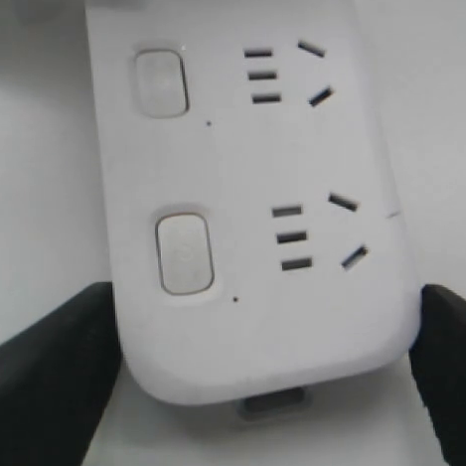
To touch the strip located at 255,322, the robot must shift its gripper 0.003 metres left, 0.017 metres up and 0.018 metres back.
